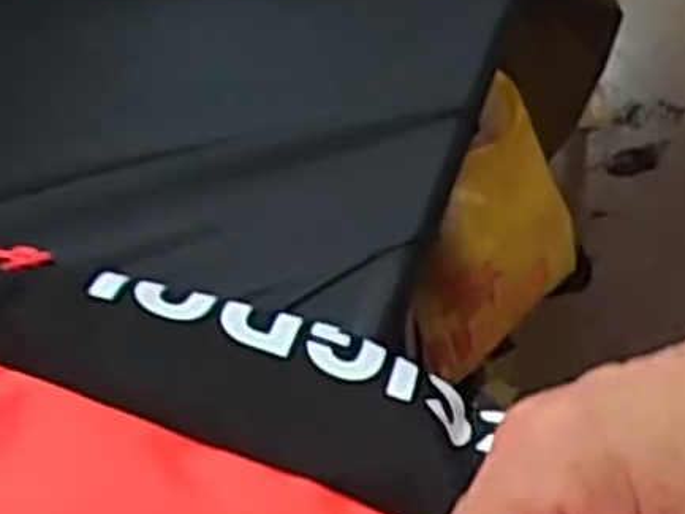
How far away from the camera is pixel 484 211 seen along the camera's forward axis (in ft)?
2.388

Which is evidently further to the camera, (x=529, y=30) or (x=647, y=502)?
(x=529, y=30)

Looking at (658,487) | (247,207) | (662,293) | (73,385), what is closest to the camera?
(658,487)

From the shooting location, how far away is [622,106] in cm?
165.2

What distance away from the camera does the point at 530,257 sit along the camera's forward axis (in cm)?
81.8

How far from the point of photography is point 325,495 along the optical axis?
338 mm

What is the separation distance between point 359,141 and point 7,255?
15.8 centimetres

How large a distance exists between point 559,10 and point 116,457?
779 millimetres

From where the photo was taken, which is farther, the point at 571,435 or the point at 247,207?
the point at 247,207

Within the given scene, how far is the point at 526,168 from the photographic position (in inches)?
29.67

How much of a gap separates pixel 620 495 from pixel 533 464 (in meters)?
0.019

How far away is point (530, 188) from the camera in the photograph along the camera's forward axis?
2.526 feet

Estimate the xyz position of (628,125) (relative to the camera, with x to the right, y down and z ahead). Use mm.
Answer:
(428, -196, 1644)

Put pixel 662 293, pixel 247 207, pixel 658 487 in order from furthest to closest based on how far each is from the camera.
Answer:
pixel 662 293 > pixel 247 207 > pixel 658 487

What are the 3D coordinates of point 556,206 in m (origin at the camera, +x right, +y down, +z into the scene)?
(0.157, -0.037, 0.810)

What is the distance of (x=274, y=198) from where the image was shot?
45.5 centimetres

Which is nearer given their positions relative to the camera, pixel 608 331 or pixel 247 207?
pixel 247 207

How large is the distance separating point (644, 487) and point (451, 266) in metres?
0.535

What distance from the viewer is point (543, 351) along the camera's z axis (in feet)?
5.394

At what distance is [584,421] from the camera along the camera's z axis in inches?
8.83

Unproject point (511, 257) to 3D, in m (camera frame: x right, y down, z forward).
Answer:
(0.122, 0.000, 0.793)

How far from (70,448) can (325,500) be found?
77mm

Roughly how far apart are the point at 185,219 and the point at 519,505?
25.8 cm
